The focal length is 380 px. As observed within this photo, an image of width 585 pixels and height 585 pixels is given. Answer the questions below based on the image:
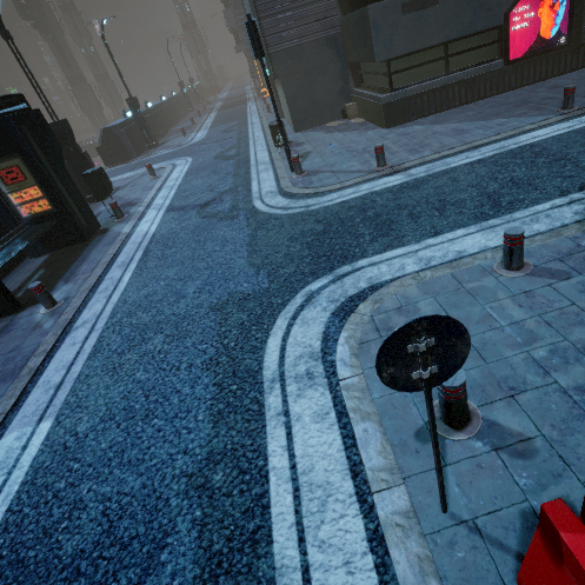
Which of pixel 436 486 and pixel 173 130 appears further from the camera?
pixel 173 130

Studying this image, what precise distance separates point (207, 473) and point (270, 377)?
1210 millimetres

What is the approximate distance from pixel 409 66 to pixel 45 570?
1408 cm

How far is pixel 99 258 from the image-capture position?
971 cm

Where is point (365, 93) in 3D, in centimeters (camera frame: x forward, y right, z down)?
(1358, 273, -739)

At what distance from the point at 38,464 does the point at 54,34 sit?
60.5m

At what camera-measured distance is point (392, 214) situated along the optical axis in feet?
23.3

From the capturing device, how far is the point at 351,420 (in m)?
3.66

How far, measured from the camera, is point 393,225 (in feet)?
22.1

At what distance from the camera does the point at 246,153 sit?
50.6 feet

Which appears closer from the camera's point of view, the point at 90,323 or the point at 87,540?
the point at 87,540

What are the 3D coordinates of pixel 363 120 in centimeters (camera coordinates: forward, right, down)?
(1441, 280, -676)

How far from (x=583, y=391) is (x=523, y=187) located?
4645 millimetres

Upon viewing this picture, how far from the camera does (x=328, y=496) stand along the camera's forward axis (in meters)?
3.17

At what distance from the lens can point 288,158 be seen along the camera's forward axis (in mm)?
10917

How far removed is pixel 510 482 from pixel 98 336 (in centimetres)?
615

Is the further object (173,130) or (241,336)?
(173,130)

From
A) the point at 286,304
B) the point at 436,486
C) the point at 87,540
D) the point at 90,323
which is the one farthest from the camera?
the point at 90,323

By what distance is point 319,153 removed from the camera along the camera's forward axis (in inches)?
477

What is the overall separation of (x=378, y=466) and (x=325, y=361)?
4.81 feet

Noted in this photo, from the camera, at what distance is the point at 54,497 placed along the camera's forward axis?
4.05 meters

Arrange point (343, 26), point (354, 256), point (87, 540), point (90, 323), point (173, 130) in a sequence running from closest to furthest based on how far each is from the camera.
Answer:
point (87, 540) < point (354, 256) < point (90, 323) < point (343, 26) < point (173, 130)

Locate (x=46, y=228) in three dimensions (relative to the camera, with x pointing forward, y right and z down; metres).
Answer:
(10.09, -6.29, -1.66)
